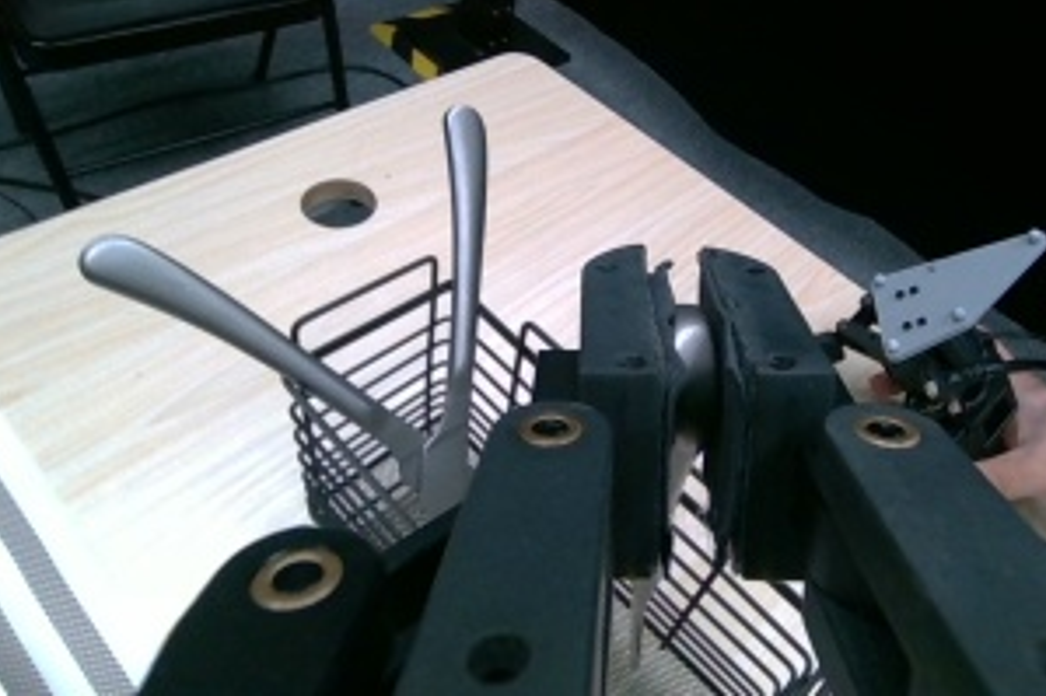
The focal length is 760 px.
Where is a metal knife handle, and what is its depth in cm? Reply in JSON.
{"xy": [124, 267], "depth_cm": 23.4}
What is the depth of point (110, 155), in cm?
137.0
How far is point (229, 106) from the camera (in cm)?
152.0
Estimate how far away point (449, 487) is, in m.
0.30
